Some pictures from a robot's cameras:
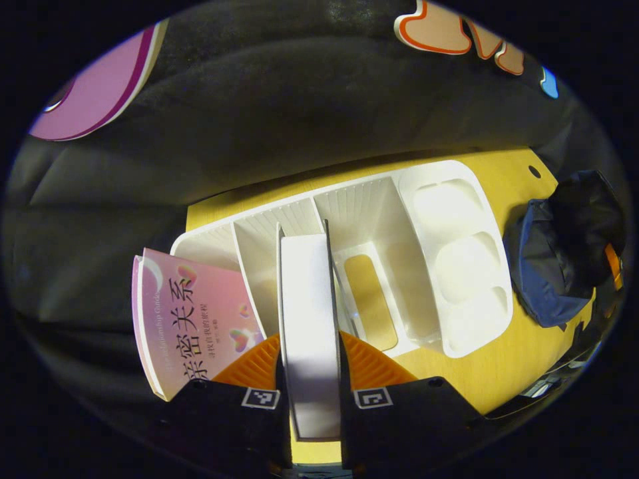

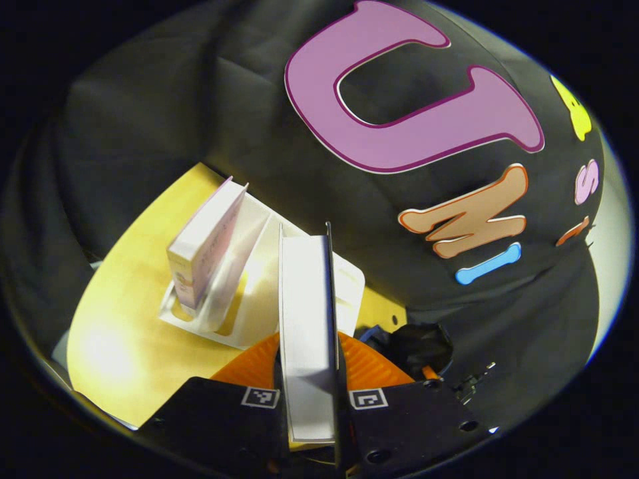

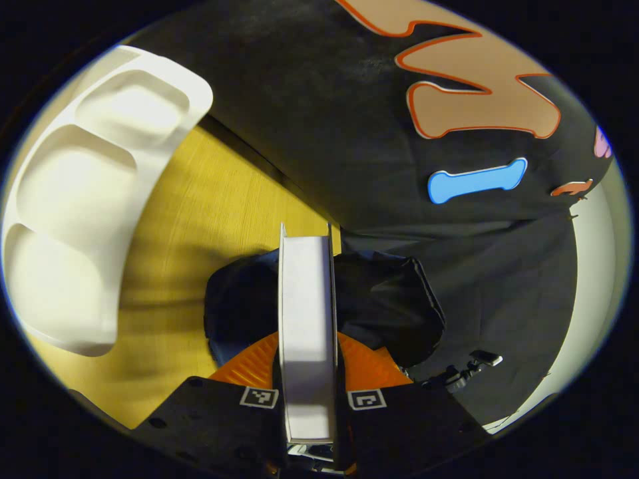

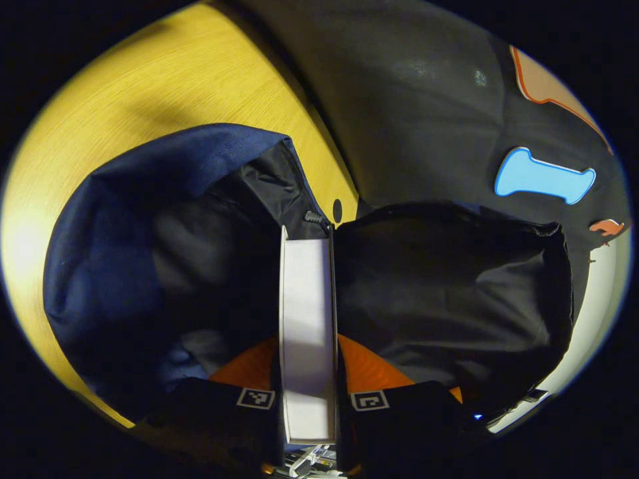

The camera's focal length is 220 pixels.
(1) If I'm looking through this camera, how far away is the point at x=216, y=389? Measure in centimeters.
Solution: 5.9cm
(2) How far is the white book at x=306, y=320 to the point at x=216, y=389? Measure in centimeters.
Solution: 7.3cm
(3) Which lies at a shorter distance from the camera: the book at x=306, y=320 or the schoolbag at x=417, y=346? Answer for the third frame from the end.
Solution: The book
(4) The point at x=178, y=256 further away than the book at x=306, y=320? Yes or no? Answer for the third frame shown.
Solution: Yes
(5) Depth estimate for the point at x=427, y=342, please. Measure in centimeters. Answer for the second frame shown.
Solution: 52.0cm
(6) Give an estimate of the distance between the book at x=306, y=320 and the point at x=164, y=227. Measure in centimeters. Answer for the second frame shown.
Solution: 44.2cm
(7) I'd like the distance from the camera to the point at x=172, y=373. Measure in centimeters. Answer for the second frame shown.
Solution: 24.5cm
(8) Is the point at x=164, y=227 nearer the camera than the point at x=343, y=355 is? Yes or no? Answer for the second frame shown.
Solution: No
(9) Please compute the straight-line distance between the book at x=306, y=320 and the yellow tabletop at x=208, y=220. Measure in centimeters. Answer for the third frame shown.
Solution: 27.2cm
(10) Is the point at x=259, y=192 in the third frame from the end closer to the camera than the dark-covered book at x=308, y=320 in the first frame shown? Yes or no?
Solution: No
